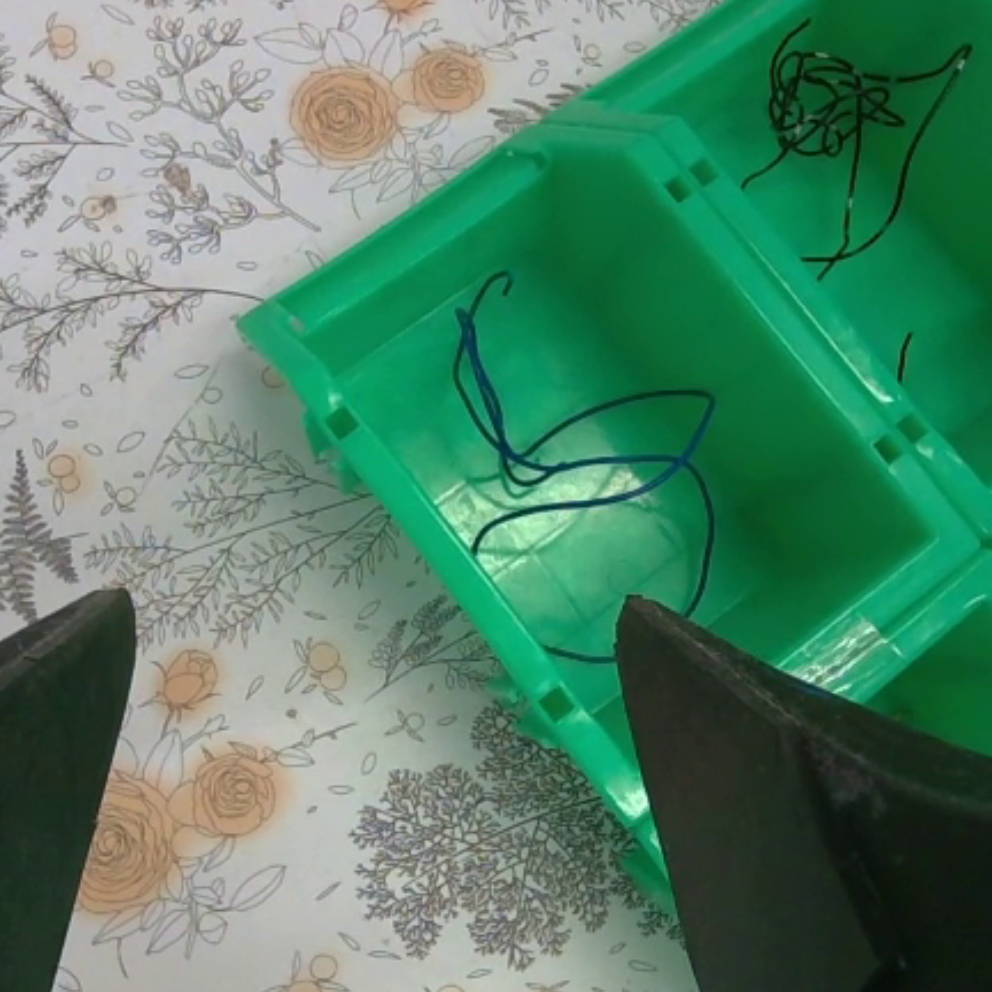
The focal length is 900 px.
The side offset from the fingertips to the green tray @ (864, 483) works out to 5.2 inches right.
